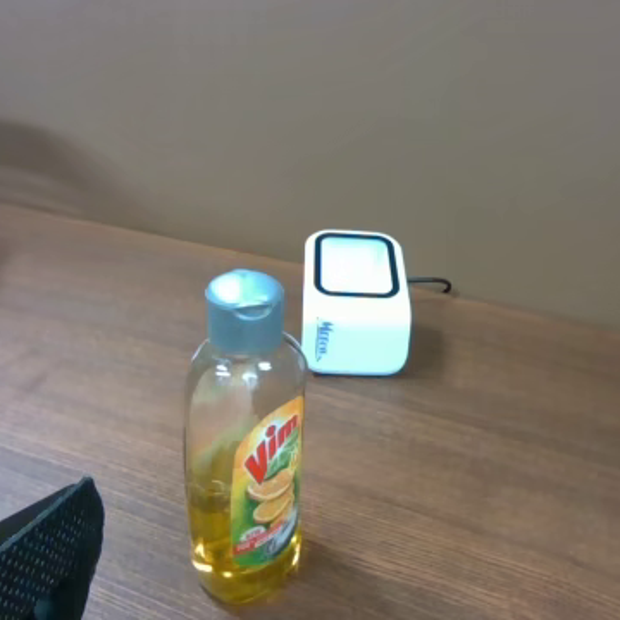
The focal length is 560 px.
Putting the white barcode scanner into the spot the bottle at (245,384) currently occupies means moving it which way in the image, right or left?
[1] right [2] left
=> [2]
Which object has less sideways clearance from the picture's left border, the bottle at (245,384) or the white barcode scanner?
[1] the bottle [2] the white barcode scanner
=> [1]
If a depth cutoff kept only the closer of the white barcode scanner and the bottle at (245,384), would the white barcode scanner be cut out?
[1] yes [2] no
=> [1]
